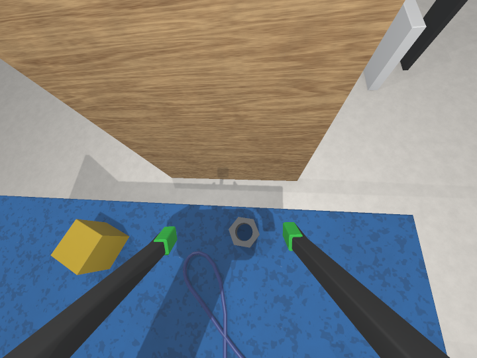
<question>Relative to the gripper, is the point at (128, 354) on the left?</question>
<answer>yes</answer>
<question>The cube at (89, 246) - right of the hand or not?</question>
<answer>no</answer>
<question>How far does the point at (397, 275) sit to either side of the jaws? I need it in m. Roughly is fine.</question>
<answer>right 0.21 m</answer>
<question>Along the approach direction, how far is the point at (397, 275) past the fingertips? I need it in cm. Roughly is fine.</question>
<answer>7 cm</answer>
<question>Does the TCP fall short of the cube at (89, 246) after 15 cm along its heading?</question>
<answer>no</answer>
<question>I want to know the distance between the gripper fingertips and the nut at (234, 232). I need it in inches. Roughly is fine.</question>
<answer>5 in</answer>
